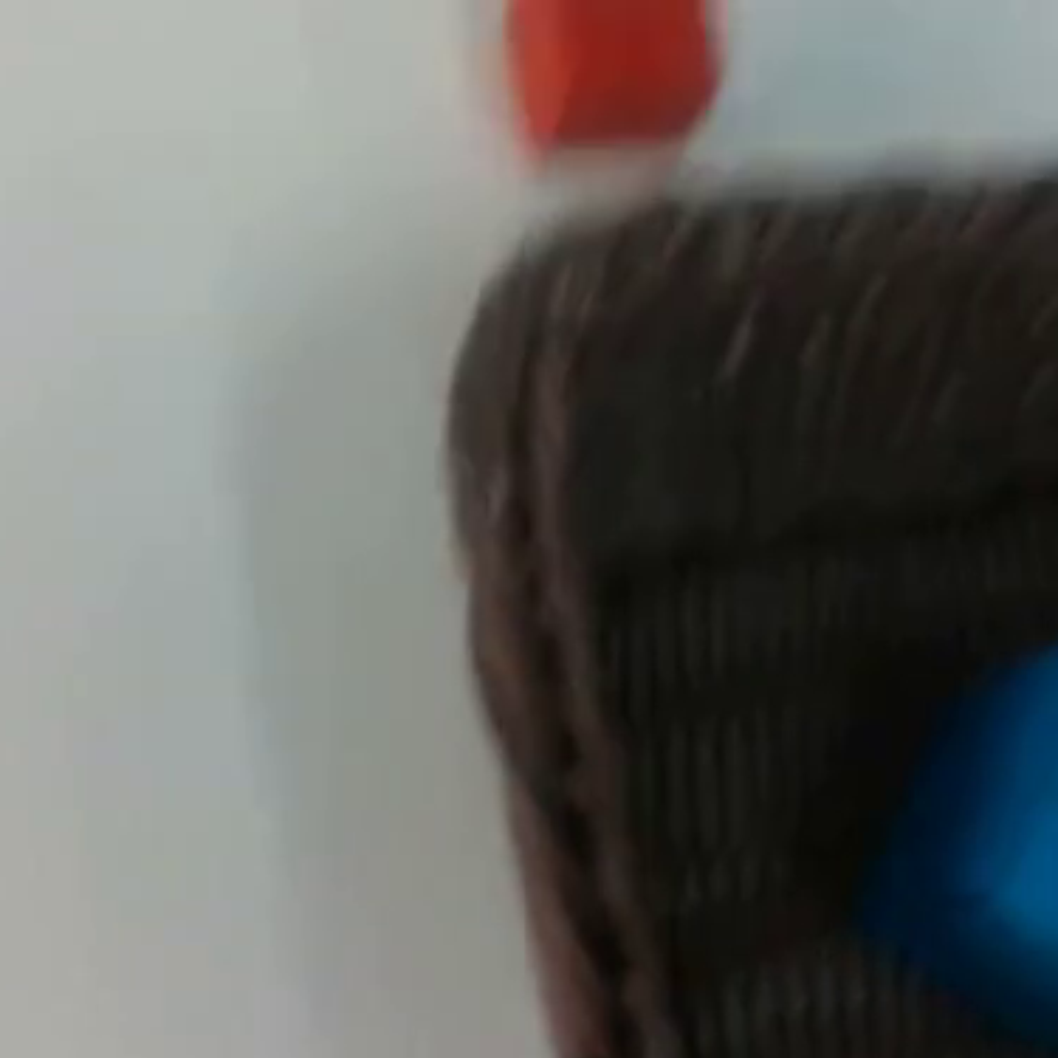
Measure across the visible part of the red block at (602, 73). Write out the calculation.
Real span ≈ 3.6 cm
Endpoints: (514, 73), (718, 73)
Apparent span = 718 - 514 = 204 px
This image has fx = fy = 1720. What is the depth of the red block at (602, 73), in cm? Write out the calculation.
Depth = focal length · real span / apparent span = 1720 · 3.6 / 204 = 30.4 cm
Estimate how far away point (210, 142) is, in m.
0.30
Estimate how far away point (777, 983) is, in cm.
30.6
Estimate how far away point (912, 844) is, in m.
0.29
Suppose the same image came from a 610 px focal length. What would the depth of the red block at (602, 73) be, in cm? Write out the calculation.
Depth = focal length · real span / apparent span = 610 · 3.6 / 204 = 10.8 cm
